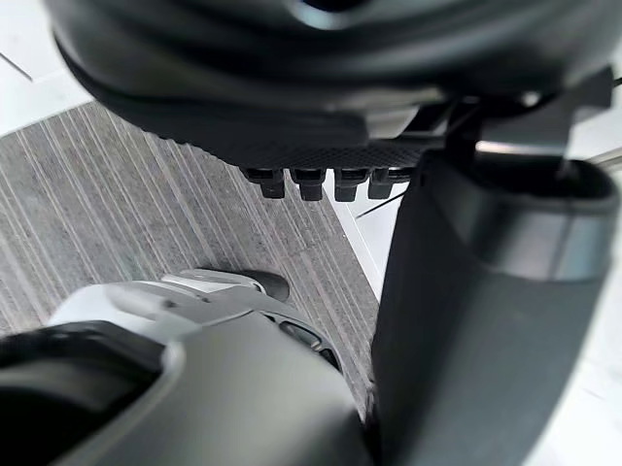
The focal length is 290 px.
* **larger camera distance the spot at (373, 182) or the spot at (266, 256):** The spot at (266, 256)
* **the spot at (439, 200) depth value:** 50 mm
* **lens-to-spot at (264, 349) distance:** 99 mm
